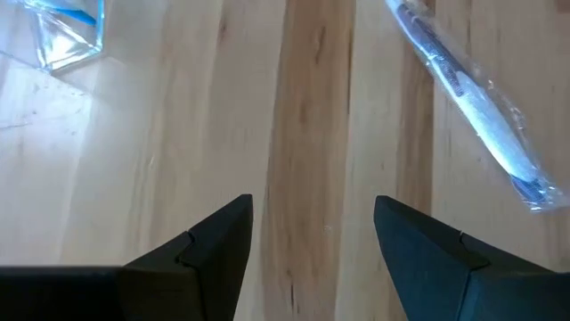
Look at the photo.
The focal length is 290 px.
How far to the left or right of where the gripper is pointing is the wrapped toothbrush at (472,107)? 0.080 meters right
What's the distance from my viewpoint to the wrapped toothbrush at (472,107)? 0.139 meters
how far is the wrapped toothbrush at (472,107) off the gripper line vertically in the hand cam 0.033 meters up
